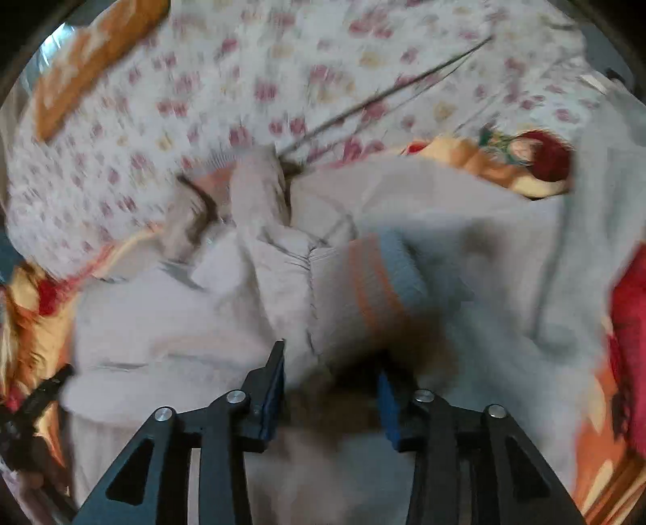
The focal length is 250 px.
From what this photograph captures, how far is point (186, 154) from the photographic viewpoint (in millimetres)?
232

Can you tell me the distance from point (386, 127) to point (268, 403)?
0.269 m

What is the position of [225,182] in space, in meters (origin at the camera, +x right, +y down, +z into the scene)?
(-0.104, -0.108, 0.228)

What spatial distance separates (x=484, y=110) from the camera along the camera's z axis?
0.193 metres

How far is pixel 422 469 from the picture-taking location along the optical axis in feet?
0.165

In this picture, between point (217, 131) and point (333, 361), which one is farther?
point (217, 131)

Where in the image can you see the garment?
(258, 306)

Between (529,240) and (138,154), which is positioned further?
(138,154)

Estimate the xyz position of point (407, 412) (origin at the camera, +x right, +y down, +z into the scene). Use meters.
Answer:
(0.028, 0.043, 0.074)

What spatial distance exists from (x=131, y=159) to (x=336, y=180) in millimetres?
293

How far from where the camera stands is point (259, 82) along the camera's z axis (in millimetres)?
198

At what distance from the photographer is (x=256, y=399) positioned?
0.081 metres

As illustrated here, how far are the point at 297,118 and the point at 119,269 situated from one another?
28.0 centimetres

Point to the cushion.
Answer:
[93, 53]

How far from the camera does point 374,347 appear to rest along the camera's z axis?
9.6 centimetres

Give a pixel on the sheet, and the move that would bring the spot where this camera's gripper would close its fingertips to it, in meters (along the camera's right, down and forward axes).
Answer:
(242, 81), offset (-0.095, -0.266, 0.067)

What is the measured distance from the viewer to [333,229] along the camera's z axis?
16.5 cm

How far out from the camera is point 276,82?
0.198 m

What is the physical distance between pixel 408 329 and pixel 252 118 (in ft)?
0.851

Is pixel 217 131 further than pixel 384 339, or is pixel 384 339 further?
pixel 217 131
